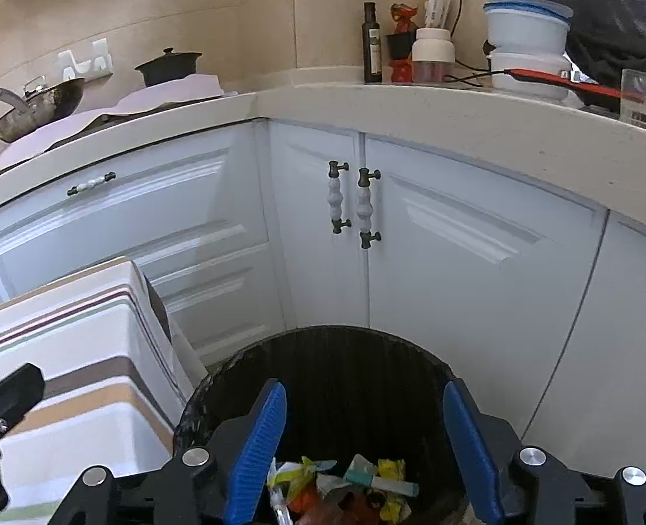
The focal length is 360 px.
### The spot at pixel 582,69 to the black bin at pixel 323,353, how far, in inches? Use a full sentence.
As the crow flies, the spot at pixel 582,69 to the black bin at pixel 323,353 is 29.4 inches.

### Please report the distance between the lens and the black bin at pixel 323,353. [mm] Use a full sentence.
The range from the camera to the black bin at pixel 323,353 is 393 millimeters.

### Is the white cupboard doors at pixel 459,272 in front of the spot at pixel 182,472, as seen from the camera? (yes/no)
no

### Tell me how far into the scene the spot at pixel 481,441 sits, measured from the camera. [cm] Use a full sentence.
From the viewpoint of this photo, the spot at pixel 481,441 is 7.5 centimeters away.

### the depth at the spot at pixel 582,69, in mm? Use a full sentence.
In this image, the depth of the spot at pixel 582,69 is roughly 524 millimeters.

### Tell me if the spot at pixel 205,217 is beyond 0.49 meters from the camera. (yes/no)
yes

